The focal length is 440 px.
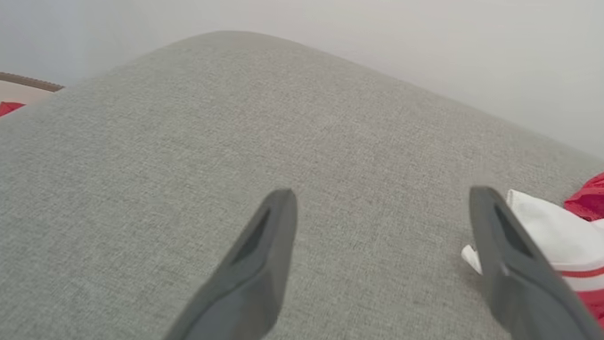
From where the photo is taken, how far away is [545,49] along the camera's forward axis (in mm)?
551

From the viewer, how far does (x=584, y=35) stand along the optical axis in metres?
0.520

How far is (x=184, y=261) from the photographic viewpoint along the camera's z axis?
10.02 inches

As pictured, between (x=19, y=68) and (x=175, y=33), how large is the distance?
0.924ft

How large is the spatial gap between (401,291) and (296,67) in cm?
27.4

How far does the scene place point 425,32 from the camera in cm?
60.6

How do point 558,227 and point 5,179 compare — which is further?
point 5,179

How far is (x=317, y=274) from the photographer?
9.89 inches

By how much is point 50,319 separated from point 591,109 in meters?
0.652

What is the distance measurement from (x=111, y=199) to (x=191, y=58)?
0.686ft

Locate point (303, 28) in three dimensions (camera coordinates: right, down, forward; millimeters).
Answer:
(1, -219, 679)

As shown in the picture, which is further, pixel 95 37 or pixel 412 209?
pixel 95 37

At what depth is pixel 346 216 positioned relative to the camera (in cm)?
28.3

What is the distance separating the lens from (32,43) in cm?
83.9

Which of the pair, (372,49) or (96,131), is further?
(372,49)

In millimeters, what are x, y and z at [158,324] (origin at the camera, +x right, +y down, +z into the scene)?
(-66, 73, 231)

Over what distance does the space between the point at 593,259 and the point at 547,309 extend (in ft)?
0.614

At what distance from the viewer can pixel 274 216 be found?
95 mm

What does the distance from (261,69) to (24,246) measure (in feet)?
0.806

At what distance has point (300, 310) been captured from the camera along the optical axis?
0.236 m

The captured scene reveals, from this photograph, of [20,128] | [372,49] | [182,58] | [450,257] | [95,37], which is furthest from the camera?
[95,37]

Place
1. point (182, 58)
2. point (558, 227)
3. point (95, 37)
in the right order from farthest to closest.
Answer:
point (95, 37)
point (182, 58)
point (558, 227)

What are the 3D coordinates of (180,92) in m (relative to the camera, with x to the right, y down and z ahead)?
(-0.098, -0.065, 0.381)
